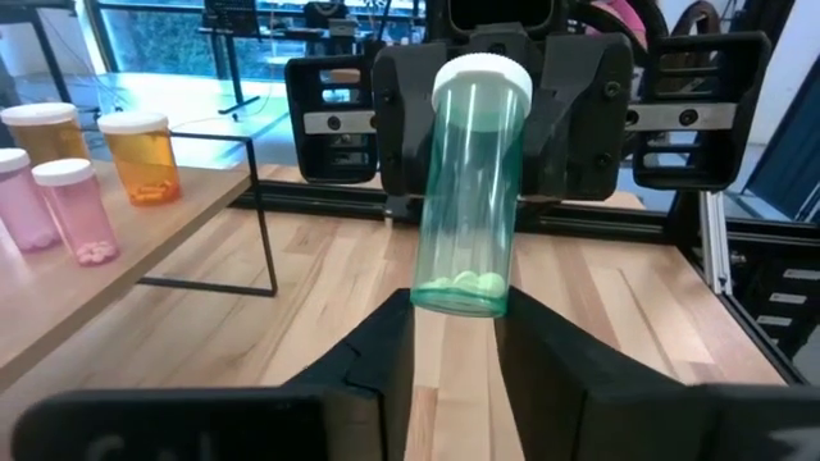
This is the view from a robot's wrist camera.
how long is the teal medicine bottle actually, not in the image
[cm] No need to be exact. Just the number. 6
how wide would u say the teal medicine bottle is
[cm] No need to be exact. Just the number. 2
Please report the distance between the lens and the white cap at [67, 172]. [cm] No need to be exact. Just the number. 23
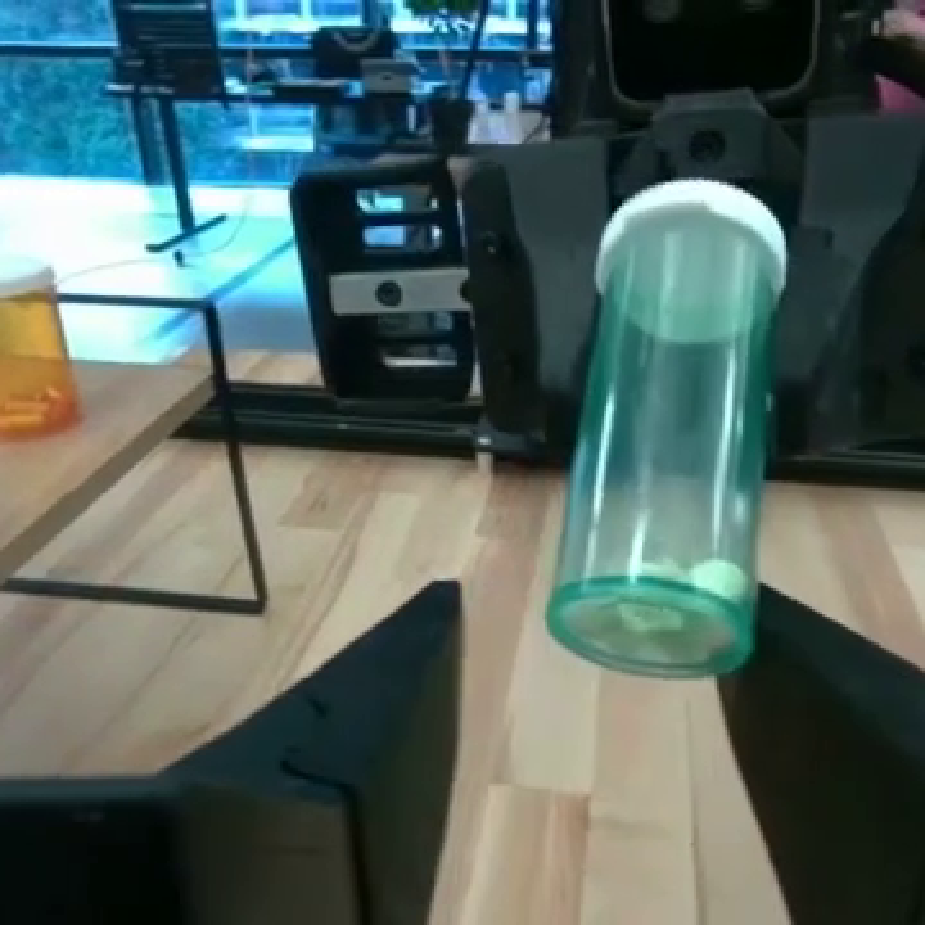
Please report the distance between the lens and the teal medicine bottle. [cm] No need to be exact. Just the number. 8
